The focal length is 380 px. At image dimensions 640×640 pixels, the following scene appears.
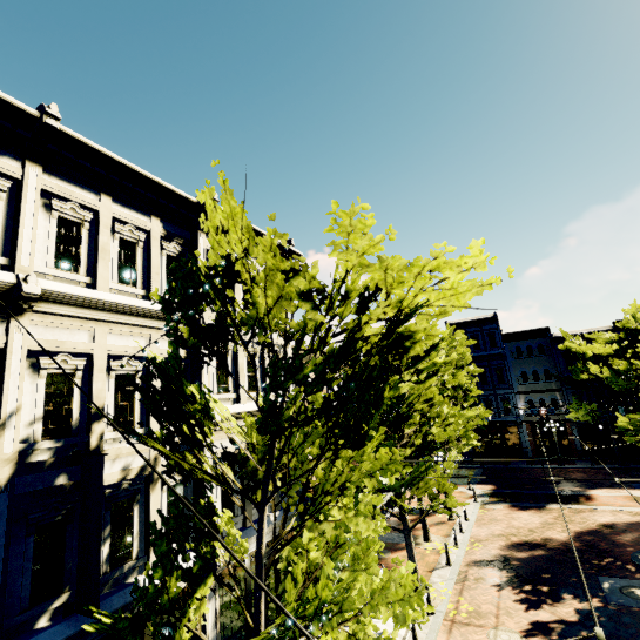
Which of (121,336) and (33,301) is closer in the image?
(33,301)

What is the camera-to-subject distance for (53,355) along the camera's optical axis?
8.07 meters

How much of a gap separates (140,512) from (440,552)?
14586 millimetres

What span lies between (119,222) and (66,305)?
3.07 m

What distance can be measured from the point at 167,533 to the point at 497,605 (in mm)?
12210

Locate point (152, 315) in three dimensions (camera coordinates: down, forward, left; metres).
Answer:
(-0.15, 10.22, 4.68)

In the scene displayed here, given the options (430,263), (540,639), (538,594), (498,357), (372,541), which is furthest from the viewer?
(498,357)

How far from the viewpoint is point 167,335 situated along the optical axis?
7.66 m

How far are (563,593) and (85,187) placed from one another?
2049 centimetres

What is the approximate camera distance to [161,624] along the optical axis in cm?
583

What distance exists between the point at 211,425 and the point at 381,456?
3.62 meters

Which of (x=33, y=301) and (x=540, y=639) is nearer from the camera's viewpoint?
(x=33, y=301)

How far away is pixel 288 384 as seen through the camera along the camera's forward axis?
602cm

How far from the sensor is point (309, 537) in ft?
26.8

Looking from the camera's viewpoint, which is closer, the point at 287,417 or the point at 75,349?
the point at 287,417

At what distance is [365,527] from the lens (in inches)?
294

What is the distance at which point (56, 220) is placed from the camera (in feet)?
28.2

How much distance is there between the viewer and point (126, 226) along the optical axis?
33.3ft

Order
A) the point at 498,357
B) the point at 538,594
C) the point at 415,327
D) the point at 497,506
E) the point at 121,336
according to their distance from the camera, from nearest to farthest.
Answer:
the point at 415,327
the point at 121,336
the point at 538,594
the point at 497,506
the point at 498,357

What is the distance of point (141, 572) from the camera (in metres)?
9.13

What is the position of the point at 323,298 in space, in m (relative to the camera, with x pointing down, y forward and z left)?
(-0.38, 6.49, -0.05)

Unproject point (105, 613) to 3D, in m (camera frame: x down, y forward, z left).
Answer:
(4.94, 6.36, 3.63)

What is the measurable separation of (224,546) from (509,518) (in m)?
24.4
